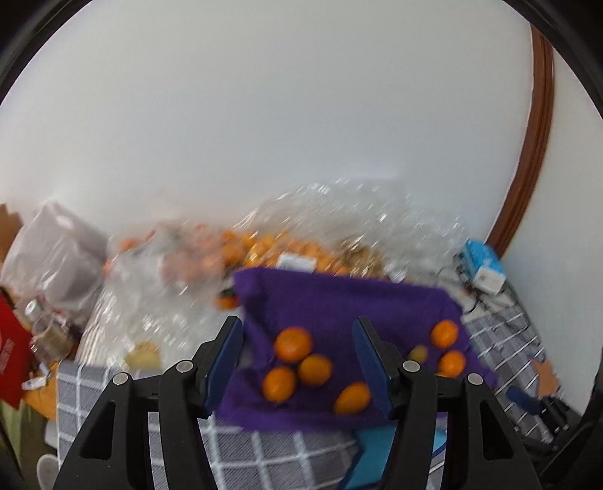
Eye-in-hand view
Check: pixel [329, 136] nearer than 66 centimeters to camera? (Y/N)
Answer:
Y
Check: pixel [181, 252] nearer than 20 centimeters to camera? (Y/N)
Answer:
N
Check: pixel [289, 161] nearer than 10 centimeters to camera? (Y/N)
Answer:
N
Check: pixel [149, 355] nearer than 10 centimeters to camera? (Y/N)
Answer:
N
Check: pixel [368, 83] nearer than 56 centimeters to camera? (Y/N)
Answer:
Y
